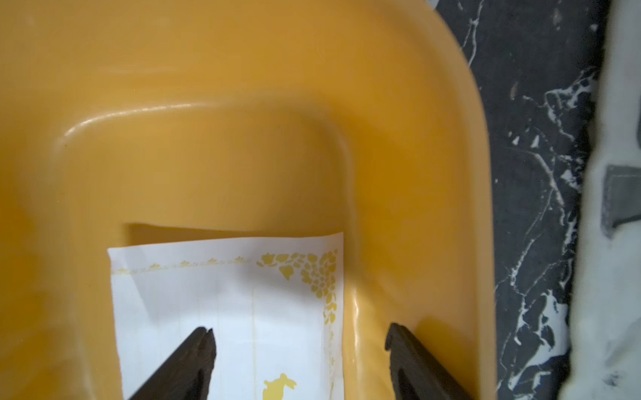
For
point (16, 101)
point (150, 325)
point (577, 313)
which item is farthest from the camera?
point (577, 313)

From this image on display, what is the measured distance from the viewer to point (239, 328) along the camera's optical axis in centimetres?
11.3

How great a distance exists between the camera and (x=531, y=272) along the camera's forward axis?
0.153 m

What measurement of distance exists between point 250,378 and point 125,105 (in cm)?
12.4

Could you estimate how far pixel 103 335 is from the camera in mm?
103

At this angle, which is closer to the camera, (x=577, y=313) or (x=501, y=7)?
(x=501, y=7)

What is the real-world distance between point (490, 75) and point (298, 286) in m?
0.140

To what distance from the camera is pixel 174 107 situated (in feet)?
0.330

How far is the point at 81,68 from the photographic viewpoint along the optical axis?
76 mm

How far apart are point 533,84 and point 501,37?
0.096 feet

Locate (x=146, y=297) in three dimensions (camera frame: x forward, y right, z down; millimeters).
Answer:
(106, -77, 40)

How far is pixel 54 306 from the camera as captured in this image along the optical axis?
9.4cm

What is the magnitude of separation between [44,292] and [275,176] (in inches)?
3.97

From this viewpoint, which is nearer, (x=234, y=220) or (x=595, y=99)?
(x=234, y=220)

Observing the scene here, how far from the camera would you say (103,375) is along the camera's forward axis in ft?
0.344

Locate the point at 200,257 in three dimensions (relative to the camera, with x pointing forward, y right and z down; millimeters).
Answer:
(109, -54, 24)

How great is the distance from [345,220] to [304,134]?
42mm

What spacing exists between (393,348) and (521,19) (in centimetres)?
16.4

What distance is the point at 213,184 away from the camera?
107 mm

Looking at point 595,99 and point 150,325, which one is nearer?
point 150,325

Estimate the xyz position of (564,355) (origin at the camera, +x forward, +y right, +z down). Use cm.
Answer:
(16.3, 14.6, 8.7)

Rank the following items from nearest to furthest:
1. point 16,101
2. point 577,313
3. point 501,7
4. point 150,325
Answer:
point 16,101, point 150,325, point 501,7, point 577,313

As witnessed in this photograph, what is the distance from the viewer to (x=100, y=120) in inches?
3.72
